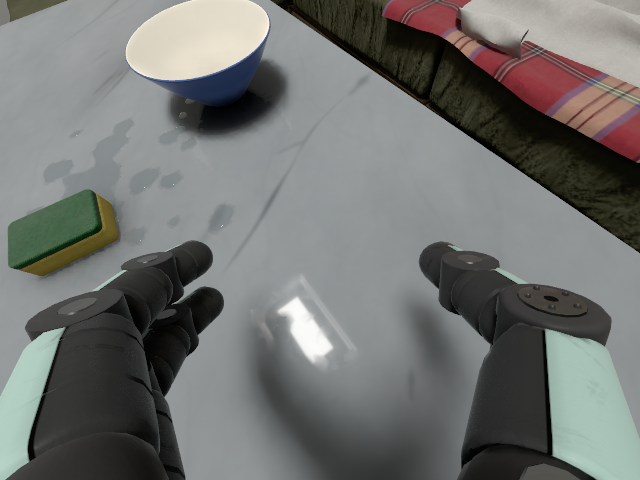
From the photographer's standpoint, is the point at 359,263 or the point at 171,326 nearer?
the point at 171,326

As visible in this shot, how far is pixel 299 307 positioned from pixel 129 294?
0.179 meters

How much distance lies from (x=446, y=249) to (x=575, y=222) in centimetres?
24.9

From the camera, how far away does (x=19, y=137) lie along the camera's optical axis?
401mm

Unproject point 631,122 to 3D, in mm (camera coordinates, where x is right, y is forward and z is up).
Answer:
(547, 448, 206)

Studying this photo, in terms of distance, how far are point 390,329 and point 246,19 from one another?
0.456 meters

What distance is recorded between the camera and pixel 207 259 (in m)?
0.142

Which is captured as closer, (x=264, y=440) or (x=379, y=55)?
(x=264, y=440)

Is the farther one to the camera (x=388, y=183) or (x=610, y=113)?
(x=610, y=113)

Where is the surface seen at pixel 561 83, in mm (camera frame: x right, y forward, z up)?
(475, 501, 308)

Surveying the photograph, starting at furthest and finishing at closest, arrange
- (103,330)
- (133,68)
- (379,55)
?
(379,55)
(133,68)
(103,330)

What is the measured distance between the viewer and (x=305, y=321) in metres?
0.251

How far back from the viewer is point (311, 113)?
375 mm

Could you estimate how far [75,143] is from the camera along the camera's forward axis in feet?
1.263

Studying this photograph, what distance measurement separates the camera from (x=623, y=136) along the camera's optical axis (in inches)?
17.29

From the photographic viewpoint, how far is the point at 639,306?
23.5 centimetres

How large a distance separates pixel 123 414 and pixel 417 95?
94.7cm

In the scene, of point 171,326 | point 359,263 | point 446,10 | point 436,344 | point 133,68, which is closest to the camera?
point 171,326

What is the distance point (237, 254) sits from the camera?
11.30 inches

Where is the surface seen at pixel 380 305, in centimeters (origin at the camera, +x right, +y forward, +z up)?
(6.0, 25.2, -6.5)

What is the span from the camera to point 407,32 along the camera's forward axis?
2.262 ft

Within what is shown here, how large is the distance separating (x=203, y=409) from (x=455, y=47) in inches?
32.66

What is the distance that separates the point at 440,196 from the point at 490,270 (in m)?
0.214
